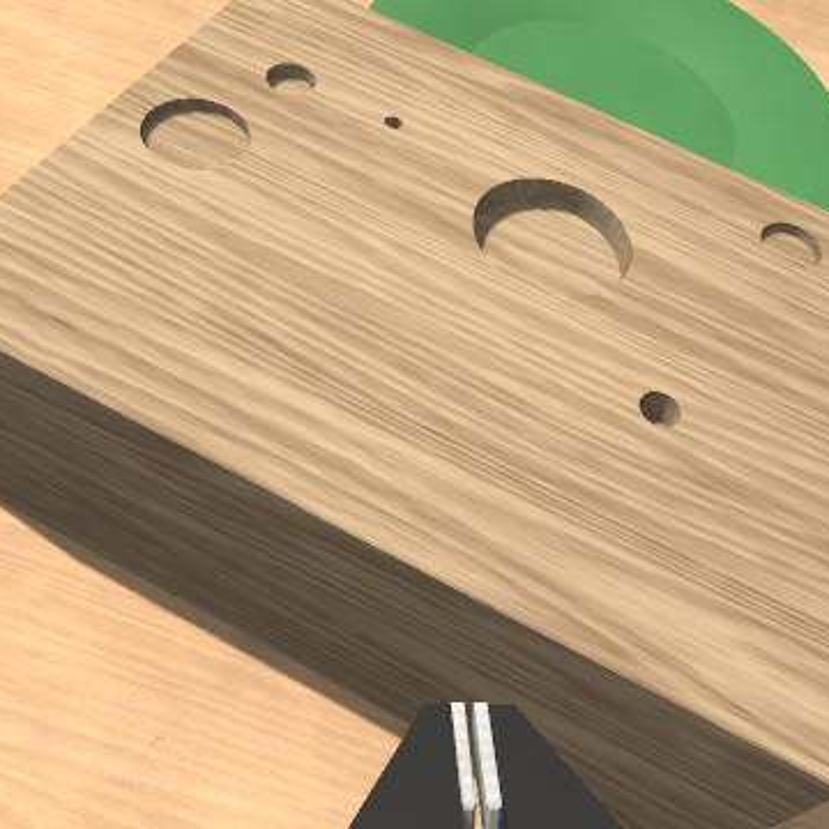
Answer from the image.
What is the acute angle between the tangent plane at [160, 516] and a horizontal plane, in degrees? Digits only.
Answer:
90
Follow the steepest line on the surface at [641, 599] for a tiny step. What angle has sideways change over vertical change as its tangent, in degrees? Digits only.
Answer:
90
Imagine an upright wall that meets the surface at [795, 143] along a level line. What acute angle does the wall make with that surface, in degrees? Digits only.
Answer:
80
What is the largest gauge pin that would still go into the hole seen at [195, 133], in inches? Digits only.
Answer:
1
